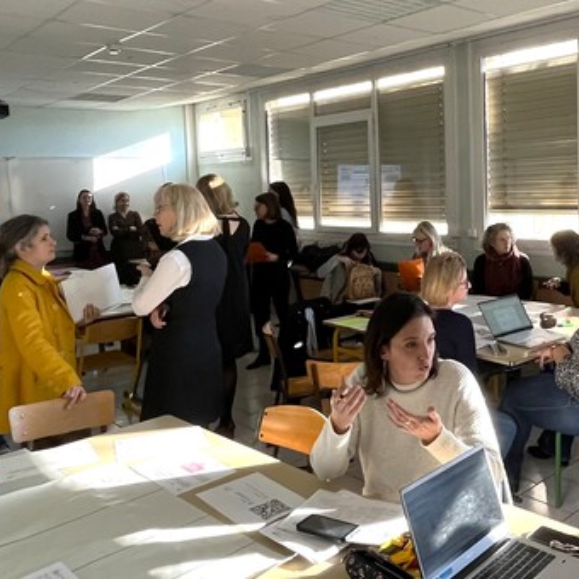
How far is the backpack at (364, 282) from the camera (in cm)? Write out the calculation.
Edges: (361, 263), (361, 300)
Real size ≈ 29.3 cm
Apparent size = 300 - 263 = 37 px
Focal length ≈ 690 px
Depth = focal length · real size / apparent size = 690 · 29.3 / 37 = 546.4 cm
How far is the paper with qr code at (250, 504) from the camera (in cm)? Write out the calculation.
Edges: (196, 494), (304, 501)
Real size ≈ 28.3 cm
Apparent size = √((304 - 196)² + (501 - 494)²) = 108 px
Depth = focal length · real size / apparent size = 690 · 28.3 / 108 = 180.8 cm
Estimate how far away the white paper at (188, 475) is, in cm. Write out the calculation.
Edges: (130, 467), (233, 471)
Real size ≈ 30.5 cm
Apparent size = √((233 - 130)² + (471 - 467)²) = 103 px
Depth = focal length · real size / apparent size = 690 · 30.5 / 103 = 204.3 cm
